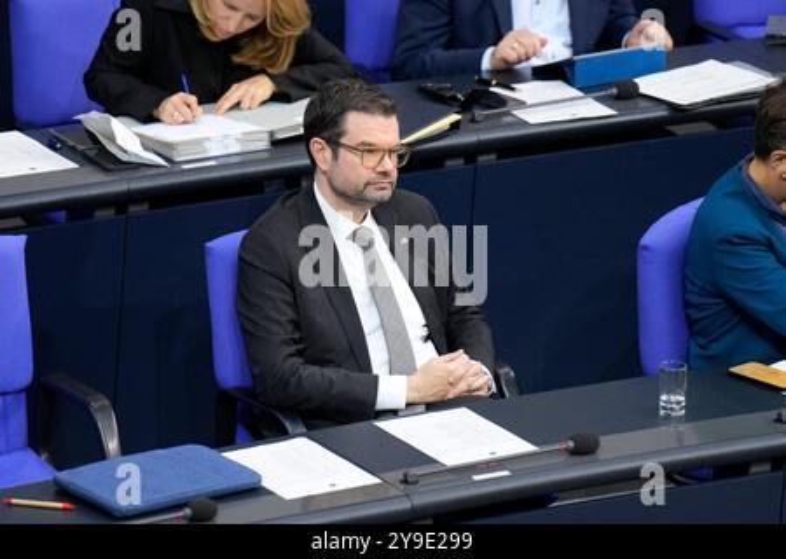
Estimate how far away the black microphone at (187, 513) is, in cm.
779.3
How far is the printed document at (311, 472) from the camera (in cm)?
835.9
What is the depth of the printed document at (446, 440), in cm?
871.5
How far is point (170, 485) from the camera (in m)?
8.04
